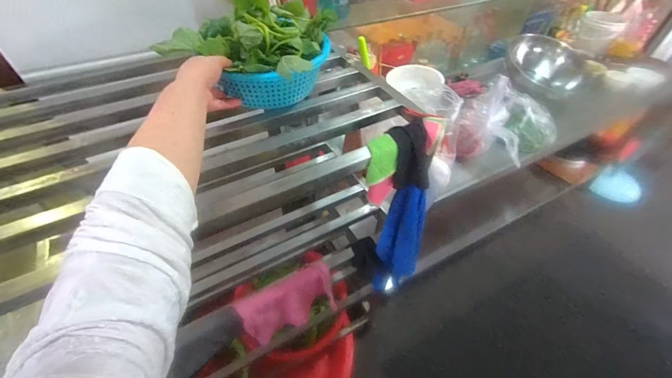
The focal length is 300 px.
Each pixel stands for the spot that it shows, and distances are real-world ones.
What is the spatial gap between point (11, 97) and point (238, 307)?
60.2cm

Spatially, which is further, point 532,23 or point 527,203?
point 527,203

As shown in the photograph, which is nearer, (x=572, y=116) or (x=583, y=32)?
(x=572, y=116)

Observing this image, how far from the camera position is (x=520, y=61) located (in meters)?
1.326

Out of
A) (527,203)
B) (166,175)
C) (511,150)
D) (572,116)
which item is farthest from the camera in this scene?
(527,203)

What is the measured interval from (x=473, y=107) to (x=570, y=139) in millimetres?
525

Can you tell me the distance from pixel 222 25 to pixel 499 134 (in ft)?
2.863

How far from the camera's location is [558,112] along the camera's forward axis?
1.343 meters

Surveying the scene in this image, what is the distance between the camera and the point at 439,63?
1.685m

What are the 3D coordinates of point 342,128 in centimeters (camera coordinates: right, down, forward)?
(1.2, -11.1, 55.9)

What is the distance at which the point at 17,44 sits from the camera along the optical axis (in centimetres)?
60.0

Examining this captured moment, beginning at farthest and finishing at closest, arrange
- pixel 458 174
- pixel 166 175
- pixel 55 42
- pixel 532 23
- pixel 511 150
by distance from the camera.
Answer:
1. pixel 532 23
2. pixel 458 174
3. pixel 511 150
4. pixel 55 42
5. pixel 166 175

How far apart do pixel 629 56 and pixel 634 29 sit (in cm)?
16.8

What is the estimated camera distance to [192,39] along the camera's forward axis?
495mm

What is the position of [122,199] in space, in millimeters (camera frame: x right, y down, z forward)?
(-187, 9, 266)

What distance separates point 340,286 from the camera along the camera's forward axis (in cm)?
114.4

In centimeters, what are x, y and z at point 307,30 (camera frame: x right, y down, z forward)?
(-5.4, -29.7, 56.8)

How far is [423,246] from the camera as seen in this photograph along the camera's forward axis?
158.9 cm

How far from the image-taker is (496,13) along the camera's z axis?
165.6 centimetres

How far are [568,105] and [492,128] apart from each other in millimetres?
624

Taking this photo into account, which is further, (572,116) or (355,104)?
(572,116)

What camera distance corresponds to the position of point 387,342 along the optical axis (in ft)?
4.491

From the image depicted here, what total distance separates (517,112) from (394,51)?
0.559 m
